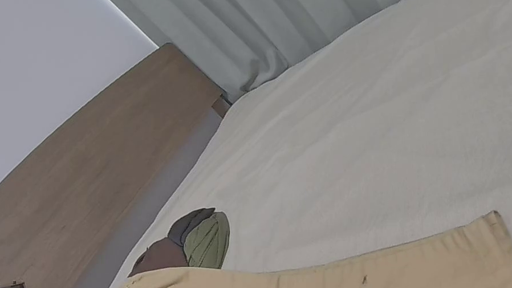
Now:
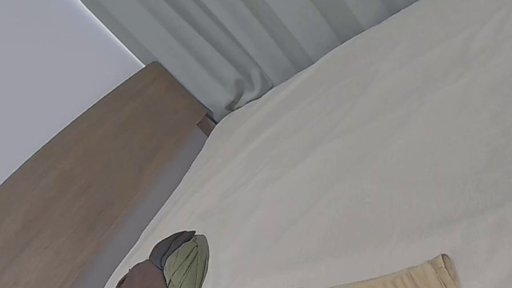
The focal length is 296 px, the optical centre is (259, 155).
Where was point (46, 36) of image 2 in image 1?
[59, 18]
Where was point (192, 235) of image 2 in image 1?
[212, 212]
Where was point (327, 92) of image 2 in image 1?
[346, 69]
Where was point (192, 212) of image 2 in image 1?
[210, 190]
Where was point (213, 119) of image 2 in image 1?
[228, 100]
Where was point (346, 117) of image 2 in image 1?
[368, 93]
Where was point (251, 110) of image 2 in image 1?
[267, 90]
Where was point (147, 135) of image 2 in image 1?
[162, 116]
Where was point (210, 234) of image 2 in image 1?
[230, 211]
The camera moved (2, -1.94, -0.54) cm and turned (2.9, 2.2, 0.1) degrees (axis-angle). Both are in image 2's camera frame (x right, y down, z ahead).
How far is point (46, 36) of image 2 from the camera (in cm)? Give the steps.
Same point in image 1: (59, 18)
Lens distortion: too large to triangulate
Depth ~ 112.7 cm
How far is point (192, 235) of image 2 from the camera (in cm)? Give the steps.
Same point in image 1: (212, 212)
Lens distortion: small
Corrected for the turn = (212, 212) rotated by (-2.9, -2.2, -0.1) degrees = (200, 228)
Parallax in x = 200 - 192 = 8 px, too small to triangulate
Depth ~ 65.1 cm
